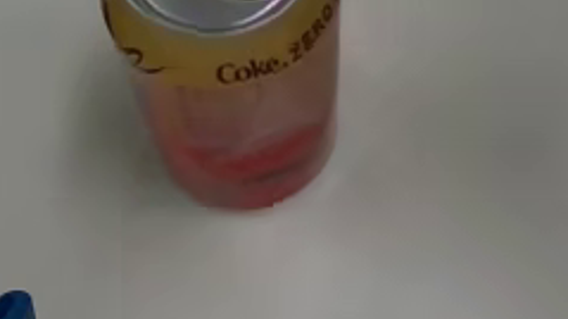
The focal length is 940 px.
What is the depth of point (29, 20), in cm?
36.9
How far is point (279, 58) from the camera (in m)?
0.247
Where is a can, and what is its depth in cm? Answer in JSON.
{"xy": [224, 67], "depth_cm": 24.1}
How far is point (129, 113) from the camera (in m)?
0.352
